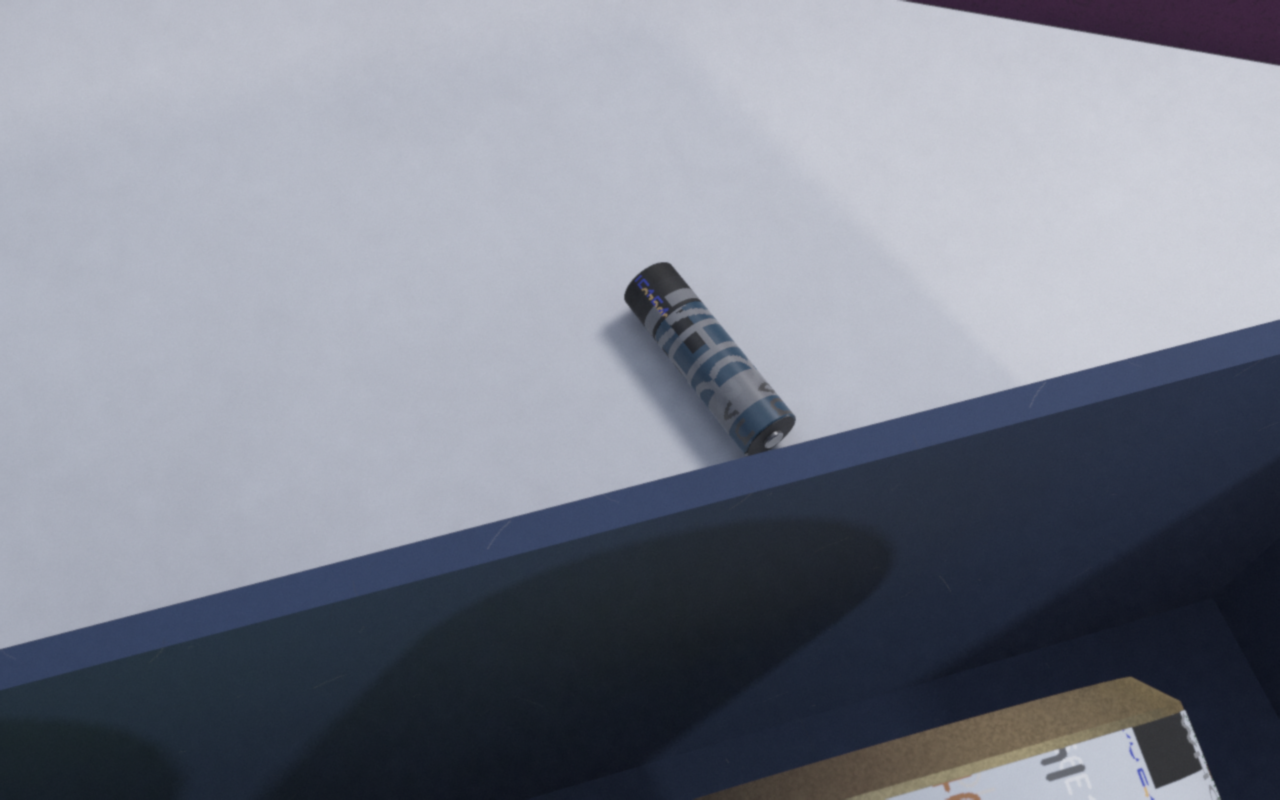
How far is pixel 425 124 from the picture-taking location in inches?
13.48

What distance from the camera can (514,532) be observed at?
0.15 metres

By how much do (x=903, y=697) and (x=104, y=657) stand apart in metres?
0.17

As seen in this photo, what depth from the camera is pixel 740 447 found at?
28.8 cm

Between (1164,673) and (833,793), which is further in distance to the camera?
(1164,673)

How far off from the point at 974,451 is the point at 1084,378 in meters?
0.02

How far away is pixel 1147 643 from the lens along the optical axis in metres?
0.27

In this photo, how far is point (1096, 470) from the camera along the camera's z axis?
0.609 feet

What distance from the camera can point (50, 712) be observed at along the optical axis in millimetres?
152

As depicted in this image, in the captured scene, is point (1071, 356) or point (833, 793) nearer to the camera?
point (833, 793)

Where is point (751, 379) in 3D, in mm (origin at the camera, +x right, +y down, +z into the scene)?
(25, -5, 288)

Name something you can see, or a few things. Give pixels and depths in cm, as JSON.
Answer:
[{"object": "battery", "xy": [709, 359], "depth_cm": 29.1}]

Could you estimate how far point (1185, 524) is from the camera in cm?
22.3

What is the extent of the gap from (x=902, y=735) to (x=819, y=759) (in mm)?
18

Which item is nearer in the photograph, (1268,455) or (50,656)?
(50,656)

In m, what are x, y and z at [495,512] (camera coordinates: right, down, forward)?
(-0.032, 0.025, 0.286)

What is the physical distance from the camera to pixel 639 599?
176 millimetres

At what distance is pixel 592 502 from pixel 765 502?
0.86 inches
